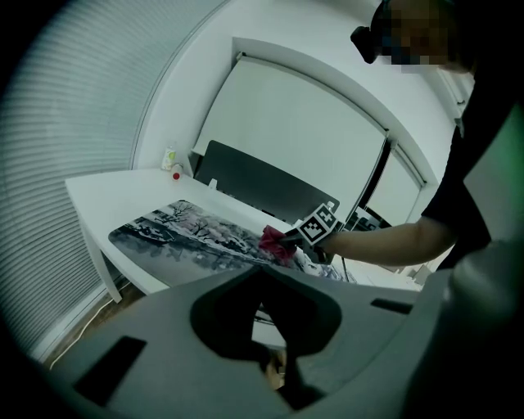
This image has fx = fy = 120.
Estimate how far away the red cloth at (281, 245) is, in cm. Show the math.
Real size ≈ 12.5 cm
Opposite edges: (263, 235), (294, 253)
Size in pixels = sqrt((294 - 263)^2 + (253 - 235)^2) = 36 px
Depth = focal length * real size / size in pixels = 120 * 12.5 / 36 = 41.7 cm
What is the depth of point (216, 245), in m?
0.310
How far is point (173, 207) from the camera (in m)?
0.362
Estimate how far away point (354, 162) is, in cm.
74.7
